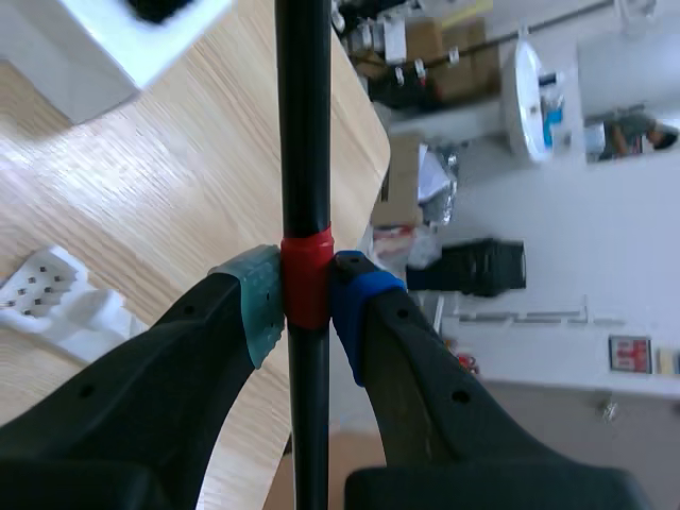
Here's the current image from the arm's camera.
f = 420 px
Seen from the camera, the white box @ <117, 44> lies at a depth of 215 mm.
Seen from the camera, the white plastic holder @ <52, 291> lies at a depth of 235 mm.
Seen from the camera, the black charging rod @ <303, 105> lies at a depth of 90 mm.
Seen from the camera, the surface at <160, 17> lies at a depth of 233 mm.
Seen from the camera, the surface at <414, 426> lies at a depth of 66 mm.
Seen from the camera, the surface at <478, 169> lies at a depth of 2385 mm.
